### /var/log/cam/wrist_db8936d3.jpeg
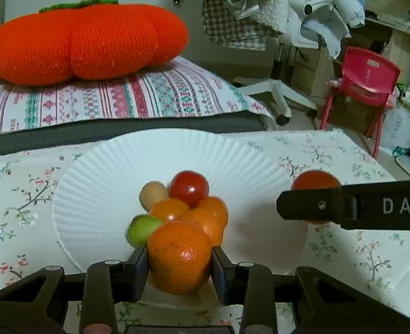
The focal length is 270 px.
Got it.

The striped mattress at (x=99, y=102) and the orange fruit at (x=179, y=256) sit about 27.4cm from each other.
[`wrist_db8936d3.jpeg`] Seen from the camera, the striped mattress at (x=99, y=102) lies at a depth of 33.7cm.
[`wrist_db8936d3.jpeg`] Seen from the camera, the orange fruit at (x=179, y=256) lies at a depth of 13.2cm.
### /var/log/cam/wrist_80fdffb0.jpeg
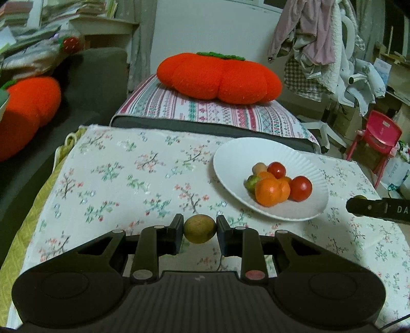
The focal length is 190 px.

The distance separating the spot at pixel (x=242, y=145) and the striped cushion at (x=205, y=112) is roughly 13.2cm.
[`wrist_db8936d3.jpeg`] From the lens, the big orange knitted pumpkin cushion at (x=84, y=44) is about 30.0cm away.
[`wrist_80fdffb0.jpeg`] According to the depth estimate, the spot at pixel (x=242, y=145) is 36.7cm from the camera.
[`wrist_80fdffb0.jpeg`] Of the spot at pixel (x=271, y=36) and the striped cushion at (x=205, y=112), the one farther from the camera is the spot at pixel (x=271, y=36).
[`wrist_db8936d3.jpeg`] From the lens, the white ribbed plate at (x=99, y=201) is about 22.2cm away.
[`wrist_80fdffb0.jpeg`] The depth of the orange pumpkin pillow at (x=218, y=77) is 40.1cm.
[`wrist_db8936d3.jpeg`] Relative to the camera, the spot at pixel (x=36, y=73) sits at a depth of 29.9cm.
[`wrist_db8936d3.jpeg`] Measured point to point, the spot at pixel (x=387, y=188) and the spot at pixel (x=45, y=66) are 37.2cm apart.
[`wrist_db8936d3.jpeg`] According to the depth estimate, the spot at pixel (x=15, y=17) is 124.0cm from the camera.
